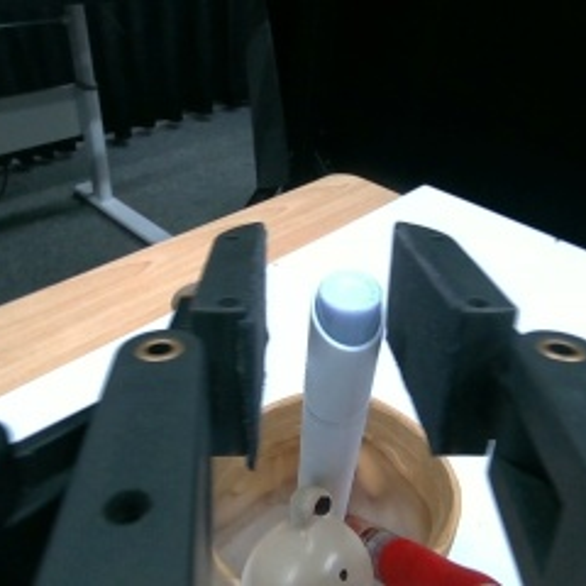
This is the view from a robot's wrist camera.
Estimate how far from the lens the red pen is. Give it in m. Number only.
0.11
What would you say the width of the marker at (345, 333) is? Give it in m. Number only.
0.01
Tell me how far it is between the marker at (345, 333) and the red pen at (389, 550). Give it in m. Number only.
0.06
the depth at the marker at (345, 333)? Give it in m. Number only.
0.08
